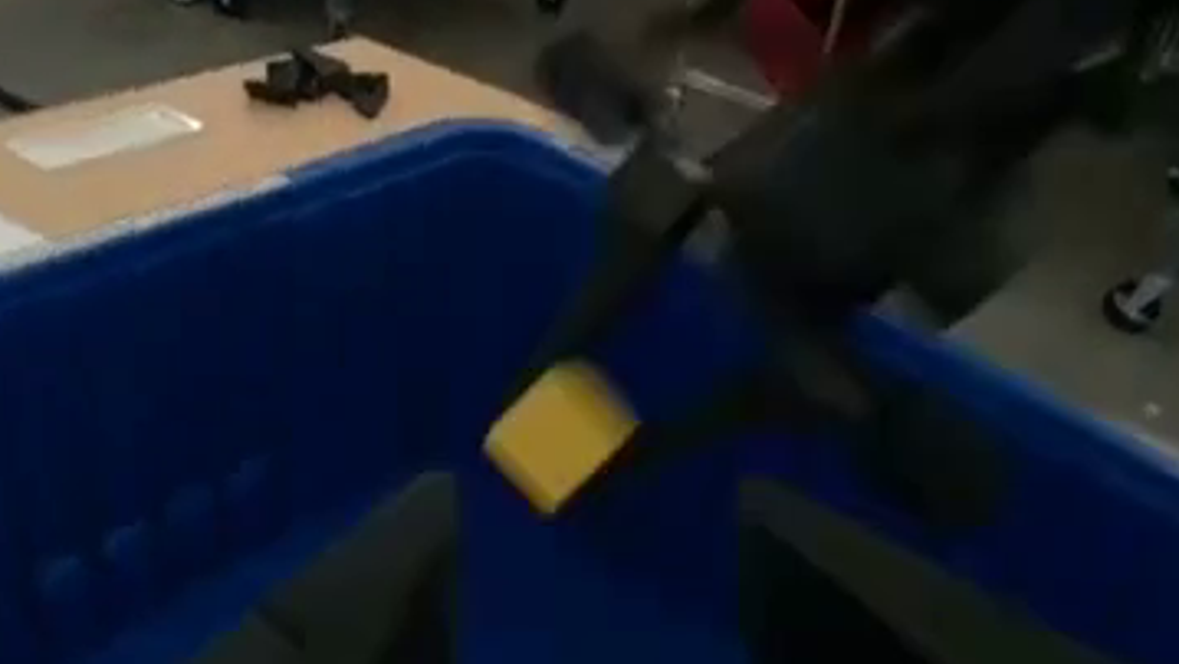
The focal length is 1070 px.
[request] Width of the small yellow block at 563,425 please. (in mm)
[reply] Probably around 43 mm.
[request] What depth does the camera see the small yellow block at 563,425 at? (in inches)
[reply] The depth is 12.8 in.
